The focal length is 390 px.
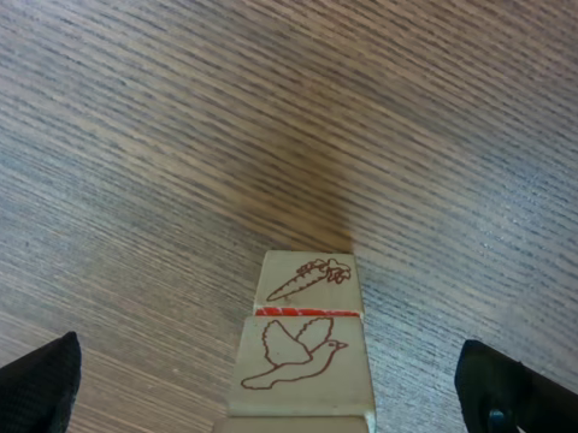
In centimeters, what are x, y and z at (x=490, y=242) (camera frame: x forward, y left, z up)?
(12.5, -6.3, -0.8)

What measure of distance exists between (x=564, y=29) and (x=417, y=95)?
3.7cm

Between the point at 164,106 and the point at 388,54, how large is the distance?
0.212 ft

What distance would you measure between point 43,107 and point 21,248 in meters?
0.056

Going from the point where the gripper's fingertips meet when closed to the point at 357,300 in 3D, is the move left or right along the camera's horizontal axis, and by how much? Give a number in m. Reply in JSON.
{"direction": "right", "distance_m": 0.023}

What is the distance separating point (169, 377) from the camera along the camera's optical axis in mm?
160

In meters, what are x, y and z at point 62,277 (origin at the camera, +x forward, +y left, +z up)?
(0.142, 0.085, -0.023)

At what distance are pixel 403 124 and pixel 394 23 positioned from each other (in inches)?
1.04

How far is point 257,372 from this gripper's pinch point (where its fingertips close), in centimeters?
1.1

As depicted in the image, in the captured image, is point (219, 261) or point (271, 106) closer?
point (271, 106)

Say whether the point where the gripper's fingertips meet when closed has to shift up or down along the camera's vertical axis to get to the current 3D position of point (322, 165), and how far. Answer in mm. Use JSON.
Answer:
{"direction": "up", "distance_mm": 50}

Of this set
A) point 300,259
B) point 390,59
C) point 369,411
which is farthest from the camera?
point 300,259

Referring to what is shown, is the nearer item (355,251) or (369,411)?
(369,411)

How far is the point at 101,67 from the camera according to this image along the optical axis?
110mm

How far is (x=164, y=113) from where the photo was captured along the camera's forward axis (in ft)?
0.375

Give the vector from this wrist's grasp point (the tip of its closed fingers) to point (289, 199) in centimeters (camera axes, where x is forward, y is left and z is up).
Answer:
(2.8, -0.5, 4.0)

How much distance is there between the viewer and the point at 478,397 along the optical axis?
88 millimetres

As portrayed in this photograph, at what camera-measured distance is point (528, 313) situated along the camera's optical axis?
13.5 cm

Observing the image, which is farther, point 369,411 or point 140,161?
point 140,161

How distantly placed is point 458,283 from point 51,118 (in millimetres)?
141

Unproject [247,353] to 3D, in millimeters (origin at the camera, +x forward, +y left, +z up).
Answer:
(89, 10, -31)

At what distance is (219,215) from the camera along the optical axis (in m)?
0.127

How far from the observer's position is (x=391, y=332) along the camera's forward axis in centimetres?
14.2

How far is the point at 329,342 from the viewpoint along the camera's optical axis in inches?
3.63

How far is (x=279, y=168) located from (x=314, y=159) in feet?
0.036

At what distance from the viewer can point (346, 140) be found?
11.5 cm

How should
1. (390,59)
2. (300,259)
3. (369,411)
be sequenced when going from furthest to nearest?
(300,259), (390,59), (369,411)
